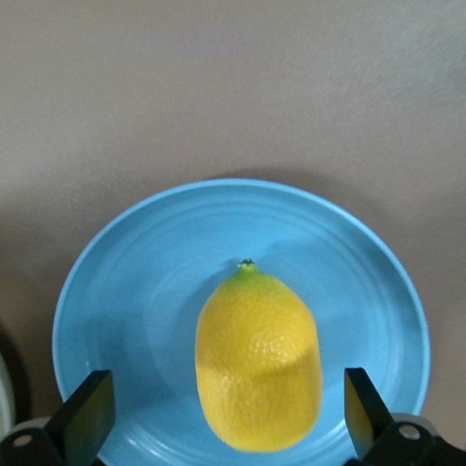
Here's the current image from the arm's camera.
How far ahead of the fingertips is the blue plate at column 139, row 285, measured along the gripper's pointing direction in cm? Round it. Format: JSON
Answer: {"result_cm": 6}
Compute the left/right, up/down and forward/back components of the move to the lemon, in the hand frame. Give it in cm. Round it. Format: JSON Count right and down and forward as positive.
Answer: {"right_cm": 1, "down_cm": -1, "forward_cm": 0}
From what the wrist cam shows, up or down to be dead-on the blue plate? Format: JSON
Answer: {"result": "up"}
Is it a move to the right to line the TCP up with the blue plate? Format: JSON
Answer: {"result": false}
